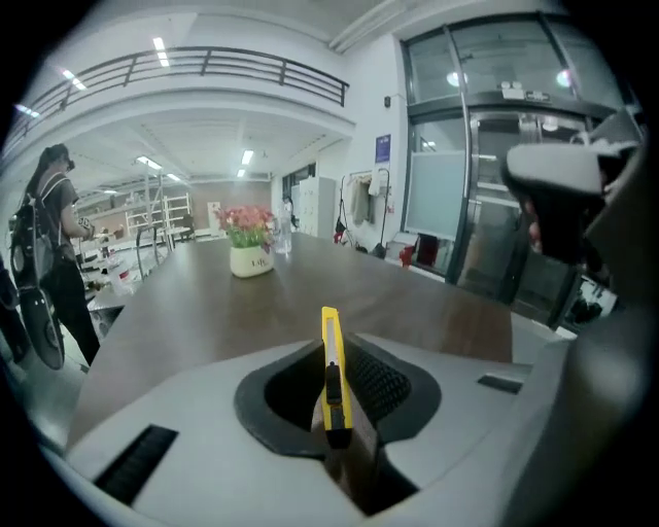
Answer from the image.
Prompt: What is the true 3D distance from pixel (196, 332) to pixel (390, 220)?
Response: 240 cm

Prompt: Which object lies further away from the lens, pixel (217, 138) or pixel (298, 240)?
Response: pixel (217, 138)

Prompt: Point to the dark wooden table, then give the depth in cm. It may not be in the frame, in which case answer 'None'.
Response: (206, 297), 29 cm

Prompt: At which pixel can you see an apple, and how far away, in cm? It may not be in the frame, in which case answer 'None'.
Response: None

